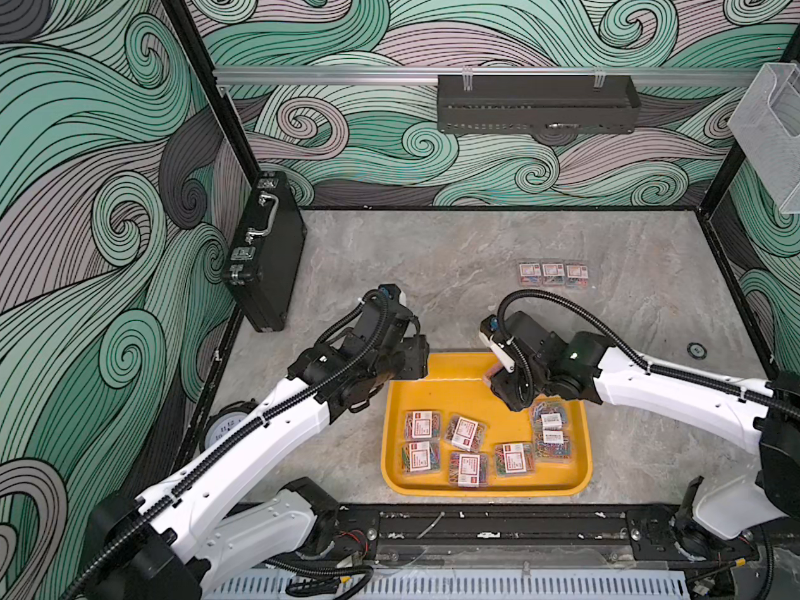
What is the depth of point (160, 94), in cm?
84.5
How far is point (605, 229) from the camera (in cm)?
119.9
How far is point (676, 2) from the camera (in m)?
0.87
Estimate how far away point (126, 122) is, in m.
0.76
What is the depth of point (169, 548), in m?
0.39
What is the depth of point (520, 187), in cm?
123.3
